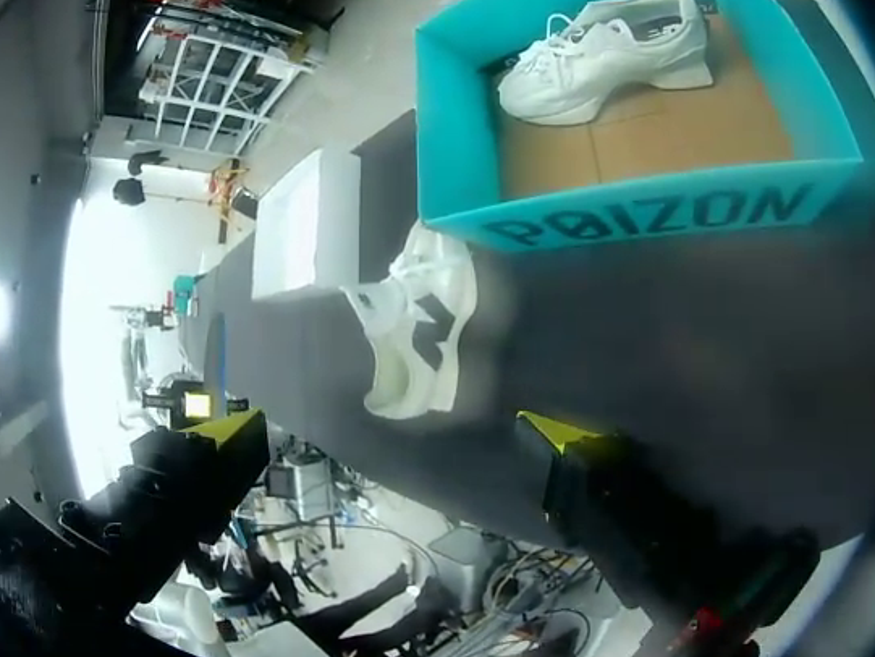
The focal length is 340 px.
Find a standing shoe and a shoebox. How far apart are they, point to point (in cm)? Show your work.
Standing shoe: pixel (414, 322), depth ≈ 43.1 cm
Shoebox: pixel (649, 211), depth ≈ 21.1 cm
Gap in the image plane ≈ 20.5 cm
Depth gap = 43.1 - 21.1 = 22.0 cm
Distance = √(gap in the image plane² + depth gap²) = √(20.5² + 22.0²) = 30.1 cm
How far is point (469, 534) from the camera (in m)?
1.092
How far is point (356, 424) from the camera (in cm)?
65.6
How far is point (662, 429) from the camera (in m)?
0.253
